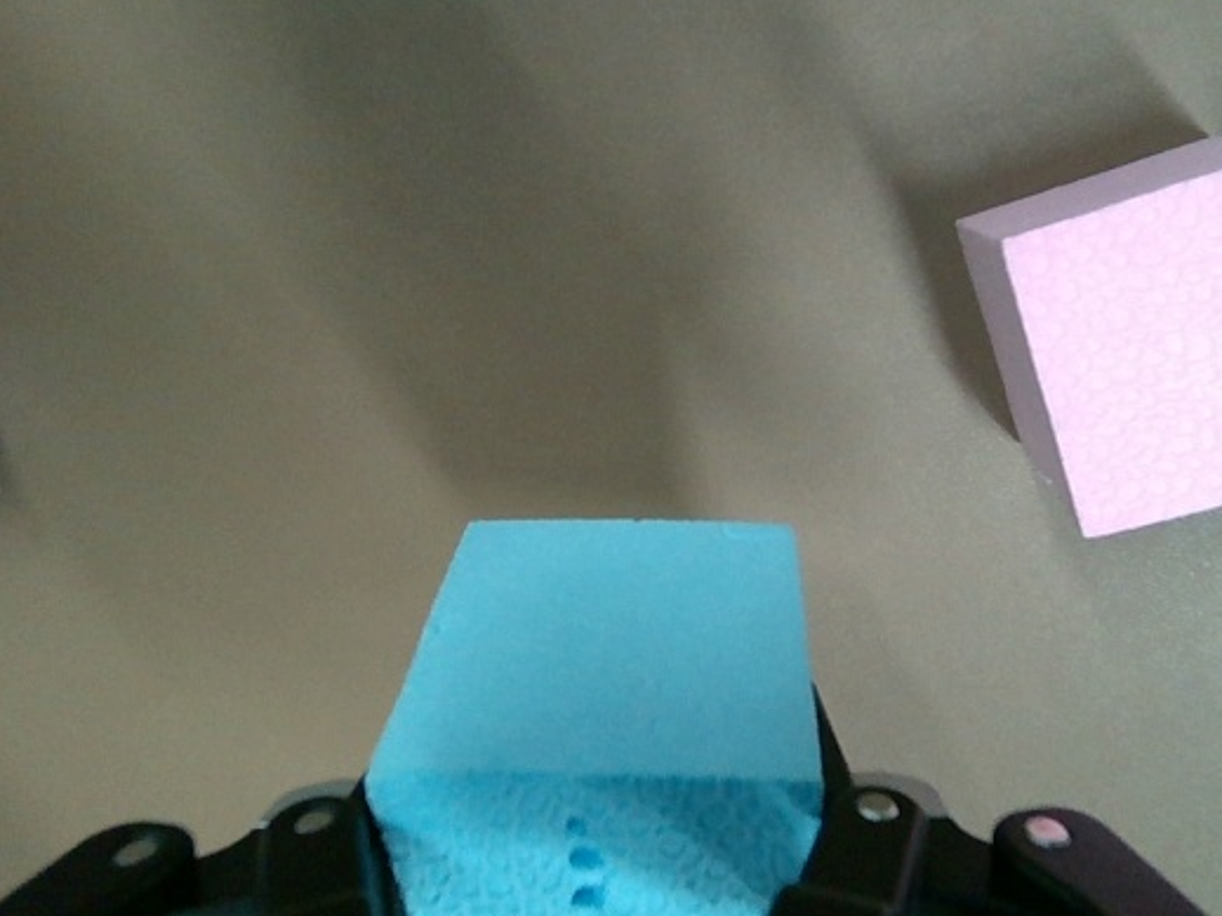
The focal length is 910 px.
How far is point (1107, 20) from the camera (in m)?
0.204
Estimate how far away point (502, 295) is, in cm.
24.5
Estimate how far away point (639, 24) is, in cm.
22.2
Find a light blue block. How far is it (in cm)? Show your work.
Position in the image: (594, 775)
Opposite edges: (382, 735), (815, 735)
Apparent size = 815 − 382 = 433 px
Real size ≈ 5.6 cm
Depth = focal length × real size / apparent size = 910 × 5.6 / 433 = 11.8 cm
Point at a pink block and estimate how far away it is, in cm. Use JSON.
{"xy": [1190, 314], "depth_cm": 15.9}
